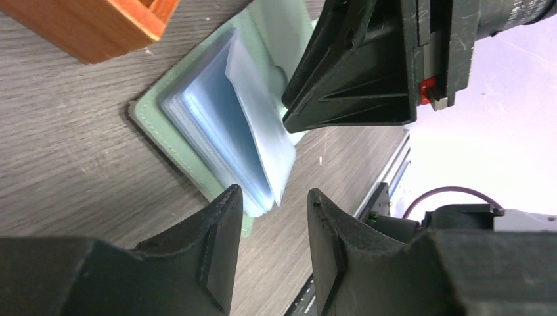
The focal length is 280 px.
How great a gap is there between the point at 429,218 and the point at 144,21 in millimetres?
367

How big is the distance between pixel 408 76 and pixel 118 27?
124 millimetres

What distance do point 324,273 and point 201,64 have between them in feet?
0.374

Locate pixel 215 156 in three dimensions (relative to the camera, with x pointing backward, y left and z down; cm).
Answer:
(-14.9, 3.3, -0.2)

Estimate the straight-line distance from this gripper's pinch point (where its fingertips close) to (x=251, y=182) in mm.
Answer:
22

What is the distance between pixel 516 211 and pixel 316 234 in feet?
0.955

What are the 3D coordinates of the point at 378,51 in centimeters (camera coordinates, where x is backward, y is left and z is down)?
(-13.9, -4.9, -5.3)

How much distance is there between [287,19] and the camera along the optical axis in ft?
0.670

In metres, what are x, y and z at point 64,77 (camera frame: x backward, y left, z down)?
(-0.105, 0.080, -0.031)

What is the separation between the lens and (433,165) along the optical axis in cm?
60.8

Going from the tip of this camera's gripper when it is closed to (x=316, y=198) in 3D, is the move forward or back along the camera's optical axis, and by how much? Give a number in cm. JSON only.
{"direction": "back", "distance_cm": 2.6}

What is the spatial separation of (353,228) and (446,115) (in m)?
0.563

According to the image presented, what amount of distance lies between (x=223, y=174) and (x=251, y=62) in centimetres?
6.9

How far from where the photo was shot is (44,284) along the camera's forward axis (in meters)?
0.031

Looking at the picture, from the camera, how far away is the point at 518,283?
31mm

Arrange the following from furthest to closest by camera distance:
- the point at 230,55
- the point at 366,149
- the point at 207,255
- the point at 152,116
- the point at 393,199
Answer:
the point at 393,199 → the point at 366,149 → the point at 230,55 → the point at 152,116 → the point at 207,255

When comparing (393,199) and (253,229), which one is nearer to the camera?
(253,229)

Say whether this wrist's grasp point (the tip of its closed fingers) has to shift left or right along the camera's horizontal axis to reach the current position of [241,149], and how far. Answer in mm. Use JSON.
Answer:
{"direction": "left", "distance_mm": 18}

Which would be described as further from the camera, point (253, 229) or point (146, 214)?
point (253, 229)

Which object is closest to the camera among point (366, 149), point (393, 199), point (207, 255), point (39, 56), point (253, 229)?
point (207, 255)

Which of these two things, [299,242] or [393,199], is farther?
[393,199]

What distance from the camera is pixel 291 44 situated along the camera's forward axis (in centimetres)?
20.8

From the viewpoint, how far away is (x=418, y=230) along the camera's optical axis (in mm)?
338

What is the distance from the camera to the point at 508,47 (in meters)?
0.455

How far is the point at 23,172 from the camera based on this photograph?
9.6 centimetres

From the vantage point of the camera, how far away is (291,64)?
0.207m

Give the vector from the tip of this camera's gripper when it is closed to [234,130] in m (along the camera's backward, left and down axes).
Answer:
(-0.006, 0.021, -0.034)
